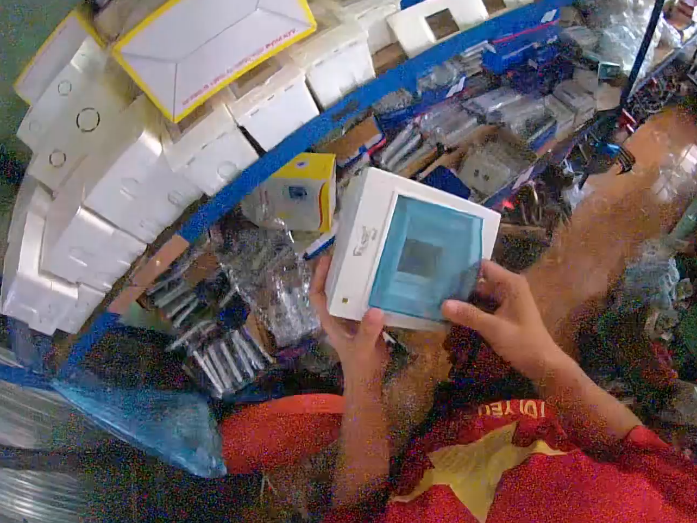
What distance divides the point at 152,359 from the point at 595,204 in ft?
6.093

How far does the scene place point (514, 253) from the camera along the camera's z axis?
1.321 metres

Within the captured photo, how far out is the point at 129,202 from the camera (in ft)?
0.971

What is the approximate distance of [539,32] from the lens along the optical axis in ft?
2.309

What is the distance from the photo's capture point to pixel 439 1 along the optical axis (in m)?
0.288

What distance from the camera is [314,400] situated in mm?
735

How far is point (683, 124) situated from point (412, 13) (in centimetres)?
224.5

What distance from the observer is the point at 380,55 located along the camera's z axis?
0.330 m

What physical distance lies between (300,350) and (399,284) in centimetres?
51.1

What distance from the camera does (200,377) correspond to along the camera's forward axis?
752 millimetres

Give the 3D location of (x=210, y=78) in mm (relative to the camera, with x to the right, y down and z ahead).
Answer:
(-122, -148, 233)

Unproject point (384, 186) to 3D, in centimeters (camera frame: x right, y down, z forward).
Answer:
(3.2, -6.8, 29.7)

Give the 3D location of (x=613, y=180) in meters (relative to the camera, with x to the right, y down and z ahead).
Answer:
(1.315, -0.396, 1.250)

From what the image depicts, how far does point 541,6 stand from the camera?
2.230 ft

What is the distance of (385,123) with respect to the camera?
769 mm
